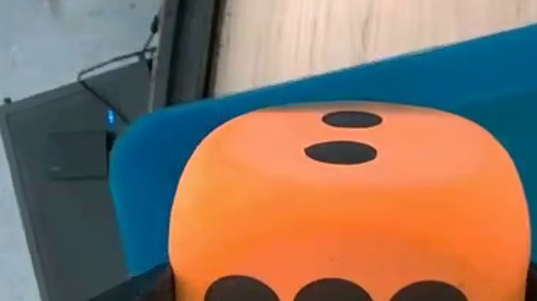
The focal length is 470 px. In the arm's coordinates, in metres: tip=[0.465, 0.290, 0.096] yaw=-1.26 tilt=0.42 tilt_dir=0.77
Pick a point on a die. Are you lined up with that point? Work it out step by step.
Die: at (349, 239)
Going straight down, the gripper lands at: (340, 276)
Error right in the image ≈ 0.004 m
Error up in the image ≈ 0.010 m
Image right, in the arm's axes = (cos(yaw), sin(yaw)) = (cos(-1.26), sin(-1.26)) = (0.306, -0.952)
Image up, in the arm's axes = (-sin(yaw), cos(yaw)) = (0.952, 0.306)
Move = error right × image right + error up × image up = 0.004 × (0.306, -0.952) + 0.010 × (0.952, 0.306) = (0.011, -0.001) m
Target = tip + move = (0.465, 0.290) + (0.011, -0.001) = (0.476, 0.289) m
Distance to move = √(0.011² + (-0.001)²) = 0.011 m
Lined up (within 0.02 m)? 0.011 < 0.02, so yes
